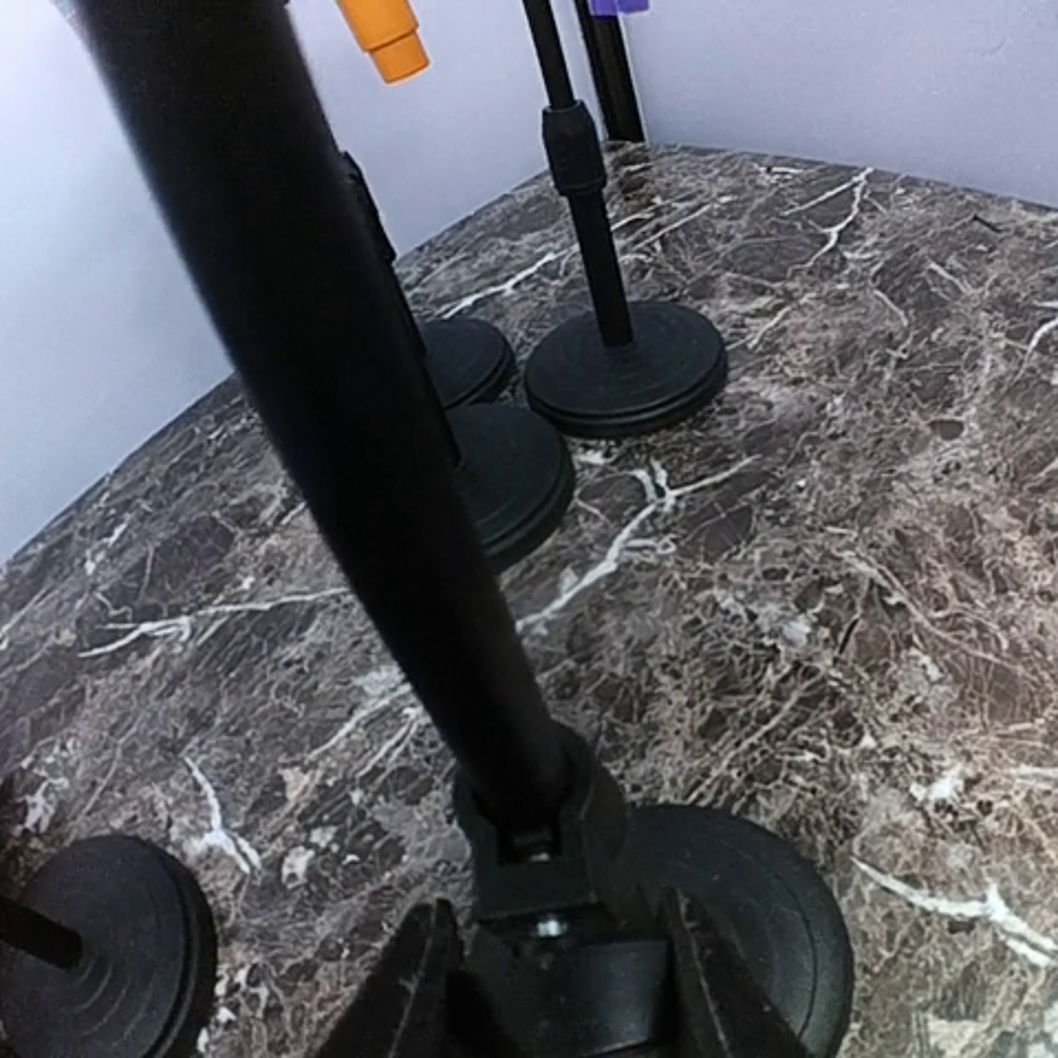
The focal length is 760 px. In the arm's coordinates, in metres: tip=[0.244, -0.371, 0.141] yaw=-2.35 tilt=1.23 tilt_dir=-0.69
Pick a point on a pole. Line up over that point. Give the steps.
Pole: pixel (210, 78)
Spot straight below the gripper: (559, 931)
Offset right in the picture ≈ 0.004 m
Offset up in the picture ≈ 0.013 m
Picture right, in the arm's axes = (cos(yaw), sin(yaw)) = (cos(-2.35), sin(-2.35)) = (-0.703, -0.711)
Picture up, in the arm's axes = (-sin(yaw), cos(yaw)) = (0.711, -0.703)
Move = offset right × picture right + offset up × picture up = 0.004 × (-0.703, -0.711) + 0.013 × (0.711, -0.703) = (0.006, -0.012) m
Goal = tip + move = (0.244, -0.371) + (0.006, -0.012) = (0.250, -0.383) m
Length of the move = √(0.006² + (-0.012)²) = 0.013 m
Already lined up (within 0.02 m)? 0.013 < 0.02, so yes
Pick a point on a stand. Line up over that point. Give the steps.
Stand: pixel (651, 931)
Spot straight below the gripper: (559, 931)
Offset right in the picture ≈ 0.013 m
Offset up in the picture ≈ -0.004 m
Picture right, in the arm's axes = (cos(yaw), sin(yaw)) = (cos(-2.35), sin(-2.35)) = (-0.703, -0.711)
Picture up, in the arm's axes = (-sin(yaw), cos(yaw)) = (0.711, -0.703)
Move = offset right × picture right + offset up × picture up = 0.013 × (-0.703, -0.711) + (-0.004) × (0.711, -0.703) = (-0.012, -0.006) m
Goal = tip + move = (0.244, -0.371) + (-0.012, -0.006) = (0.232, -0.377) m
Length of the move = √((-0.012)² + (-0.006)²) = 0.013 m
Already lined up (within 0.02 m)? 0.013 < 0.02, so yes
